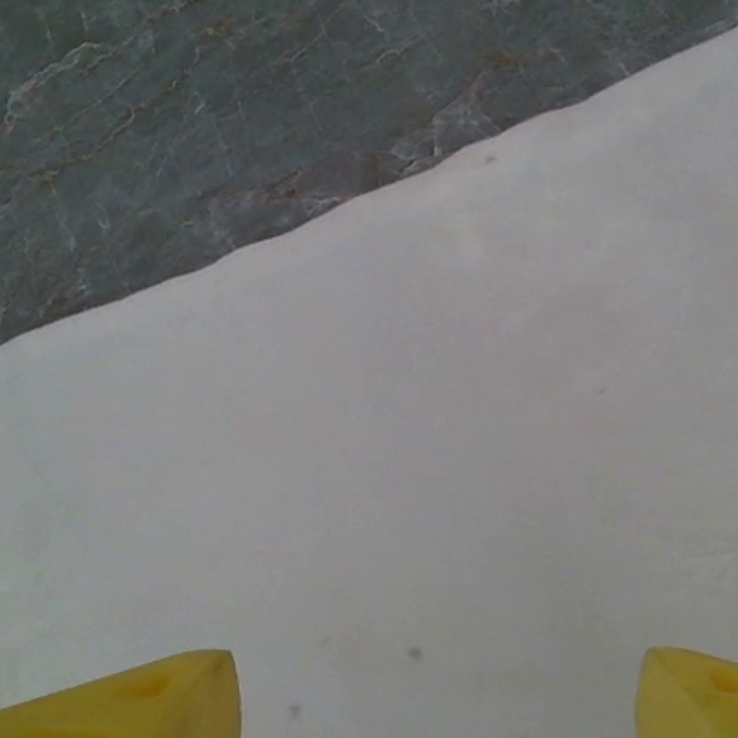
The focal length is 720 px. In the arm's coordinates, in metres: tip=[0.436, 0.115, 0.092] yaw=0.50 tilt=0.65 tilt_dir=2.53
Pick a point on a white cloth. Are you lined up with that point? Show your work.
White cloth: at (654, 372)
Going straight down, the gripper lands at: (538, 603)
Error right in the image ~ 0.027 m
Error up in the image ~ 0.051 m
Image right, in the arm's axes = (cos(yaw), sin(yaw)) = (cos(0.50), sin(0.50)) = (0.878, 0.479)
Image up, in the arm's axes = (-sin(yaw), cos(yaw)) = (-0.479, 0.878)
Move = error right * image right + error up * image up = 0.027 * (0.878, 0.479) + 0.051 * (-0.479, 0.878) = (-0.001, 0.058) m
New position = tip + move = (0.436, 0.115) + (-0.001, 0.058) = (0.435, 0.173) m
Length of the move = sqrt((-0.001)**2 + 0.058**2) = 0.058 m
Lined up (within 0.02 m)? 0.058 >= 0.02, so no
